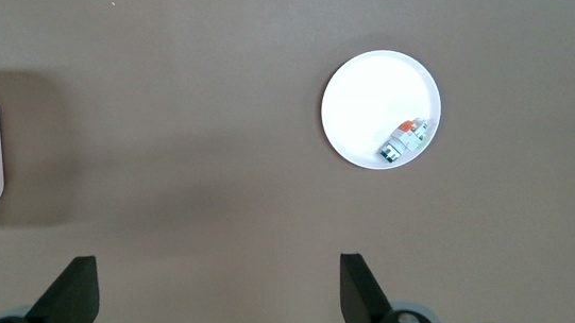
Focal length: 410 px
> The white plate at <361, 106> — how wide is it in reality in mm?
About 186 mm.
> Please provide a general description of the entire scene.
The photo looks down on a plain greyish-brown surface with a round white plate that holds a small white object with orange and green details. Two black gripper fingers extend into view from the bottom edge. Part of a white item is just visible at the left edge, with a shadow beside it.
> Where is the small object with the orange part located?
It is resting on the round white plate, near its edge.
